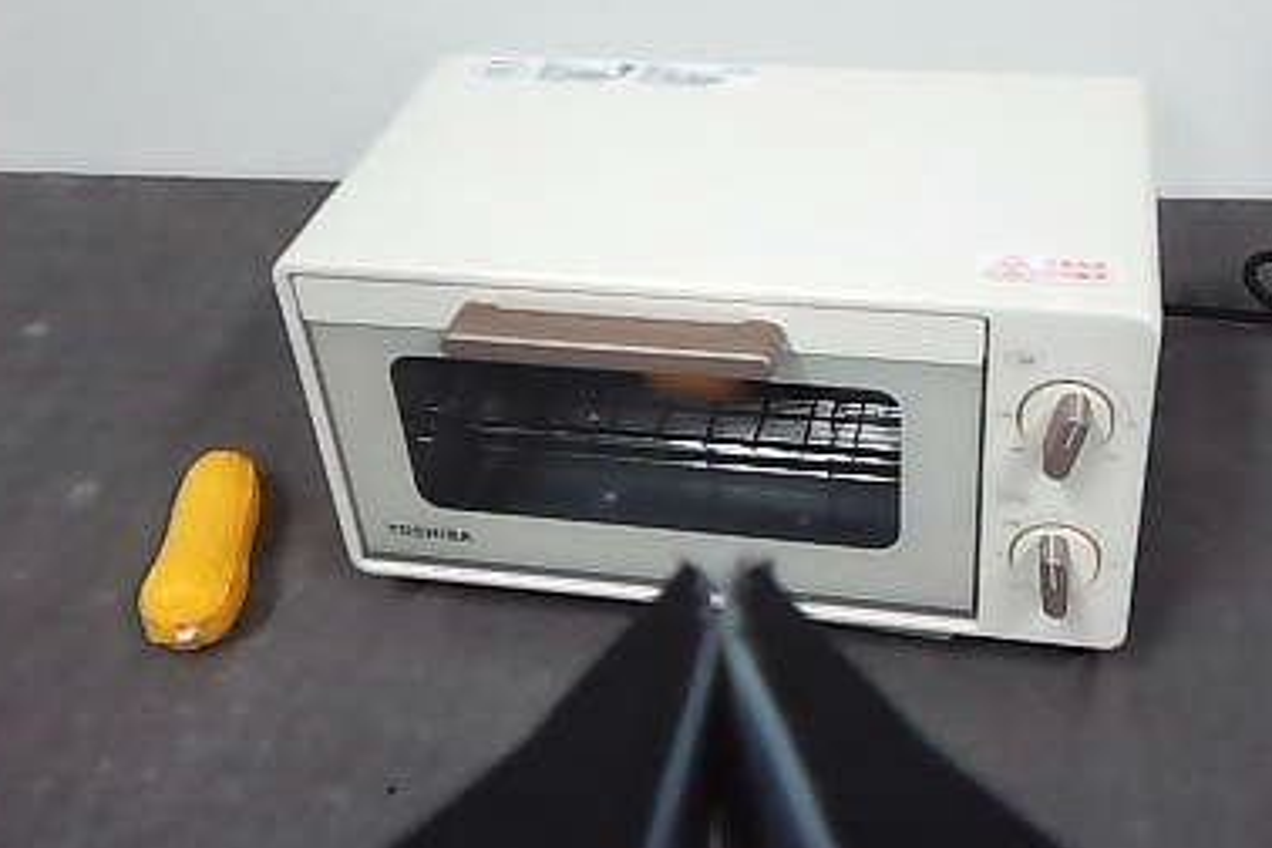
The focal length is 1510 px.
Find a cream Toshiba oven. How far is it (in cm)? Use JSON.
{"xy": [634, 318], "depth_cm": 60.0}
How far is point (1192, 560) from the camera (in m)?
0.738
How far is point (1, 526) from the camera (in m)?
0.789
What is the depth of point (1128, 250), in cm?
59.6
